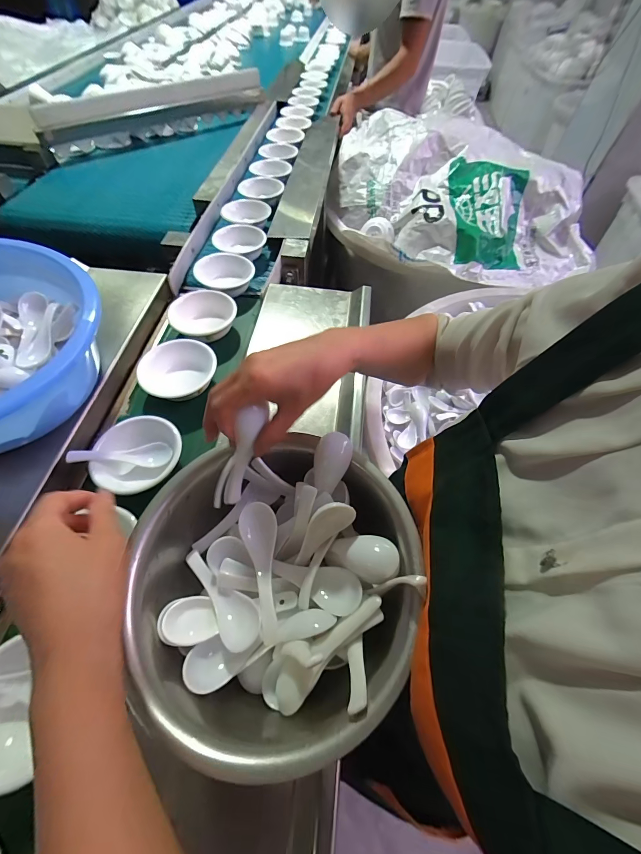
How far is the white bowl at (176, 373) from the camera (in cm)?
52.0
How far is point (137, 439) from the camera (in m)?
0.43
